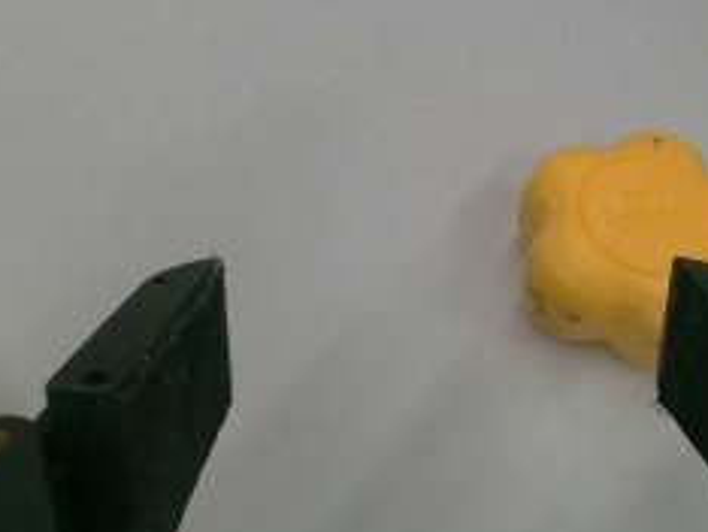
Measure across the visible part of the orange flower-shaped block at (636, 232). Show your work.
True size ≈ 6.3 cm
Edges: (540, 328), (705, 164)
Size in pixels = √((705 − 540)² + (328 − 164)²) = 233 px
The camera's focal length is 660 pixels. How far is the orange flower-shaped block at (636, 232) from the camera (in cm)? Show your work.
Depth = focal length × true size ÷ size in pixels = 660 × 6.3 ÷ 233 = 17.8 cm
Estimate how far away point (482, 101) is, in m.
0.231
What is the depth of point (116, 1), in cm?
26.2
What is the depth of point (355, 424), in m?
0.175
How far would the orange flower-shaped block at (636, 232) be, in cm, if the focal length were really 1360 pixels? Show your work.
Depth = focal length × true size ÷ size in pixels = 1360 × 6.3 ÷ 233 = 36.8 cm
